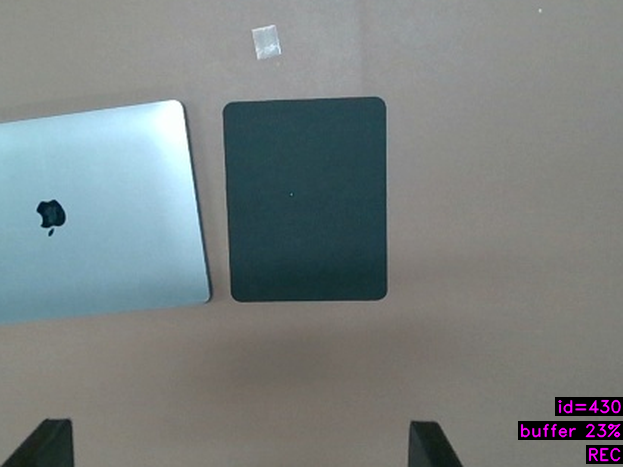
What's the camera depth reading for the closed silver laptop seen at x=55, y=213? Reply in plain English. The closed silver laptop seen at x=55, y=213 sits about 58.0 cm away.
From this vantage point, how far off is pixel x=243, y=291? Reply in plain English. The depth is 60.2 cm.
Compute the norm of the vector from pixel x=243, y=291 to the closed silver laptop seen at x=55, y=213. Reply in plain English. Approximately 21.3 cm.
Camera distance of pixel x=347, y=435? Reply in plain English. Roughly 62.9 cm.
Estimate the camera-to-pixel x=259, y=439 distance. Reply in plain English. Estimated at 63.2 cm.
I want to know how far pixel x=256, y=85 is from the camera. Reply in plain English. 56.5 cm.
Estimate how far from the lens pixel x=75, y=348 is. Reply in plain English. Roughly 61.6 cm from the viewpoint.
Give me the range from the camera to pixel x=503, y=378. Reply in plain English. It's about 61.6 cm away.
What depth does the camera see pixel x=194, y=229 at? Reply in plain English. Roughly 58.2 cm.
